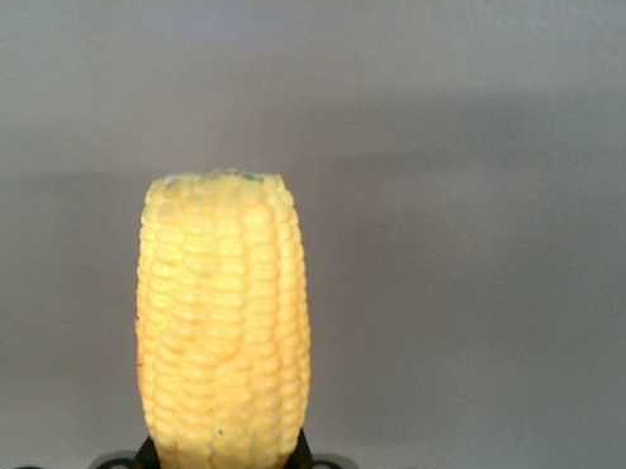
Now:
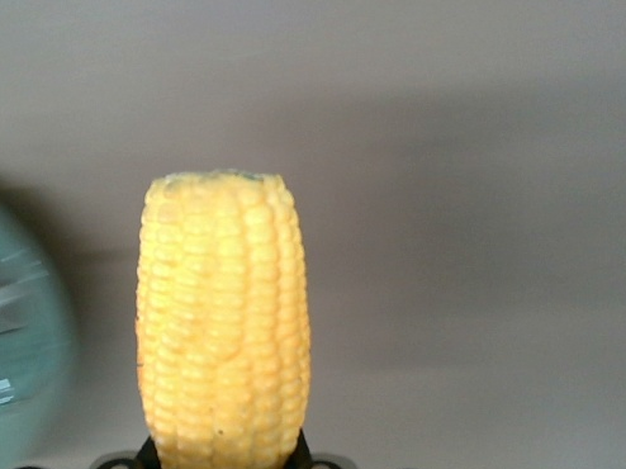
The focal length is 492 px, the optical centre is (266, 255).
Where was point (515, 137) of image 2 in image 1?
[62, 262]
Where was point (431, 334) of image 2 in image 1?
out of view
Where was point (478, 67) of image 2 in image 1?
out of view
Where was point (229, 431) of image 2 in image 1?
moved
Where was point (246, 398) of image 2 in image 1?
moved
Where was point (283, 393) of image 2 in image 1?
moved
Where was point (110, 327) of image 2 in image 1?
out of view
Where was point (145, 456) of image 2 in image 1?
on the gripper
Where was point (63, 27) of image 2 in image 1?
out of view
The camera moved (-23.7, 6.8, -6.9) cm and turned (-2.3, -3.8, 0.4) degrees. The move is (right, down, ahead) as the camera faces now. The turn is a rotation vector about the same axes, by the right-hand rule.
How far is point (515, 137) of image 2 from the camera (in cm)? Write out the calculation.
In image 1: (62, 262)
Lens distortion: small
Without the rotation = (62, 262) rotated by (2.3, 3.8, -0.4) degrees = (99, 244)
Shift in x = 99 - 515 = -416 px
Pixels from centre = 99 - 266 = -167 px
Depth = (focal length * move right - pixels from centre * move ahead) / shift = (492 * (-23.7) - (-167) * (-6.9)) / (-416) = (-11660.4 - 1152.3) / (-416) = -12812.7 / (-416) = 30.8 cm
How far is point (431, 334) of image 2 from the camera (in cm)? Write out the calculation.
In image 1: out of view, so can't triangulate
Depth by eye: about 36.3 cm
